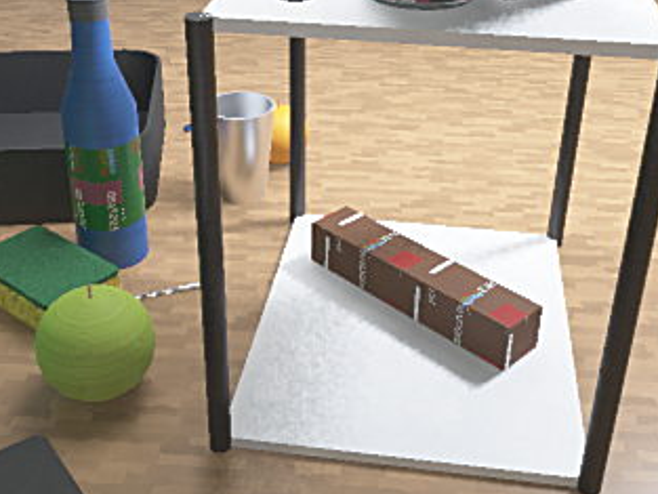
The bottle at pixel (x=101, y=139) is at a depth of 71.7 cm.
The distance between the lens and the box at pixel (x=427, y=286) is 69.0 cm.
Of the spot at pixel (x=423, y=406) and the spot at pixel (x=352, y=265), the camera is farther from the spot at pixel (x=352, y=265).
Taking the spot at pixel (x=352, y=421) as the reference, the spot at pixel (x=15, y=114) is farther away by 42.5 cm.
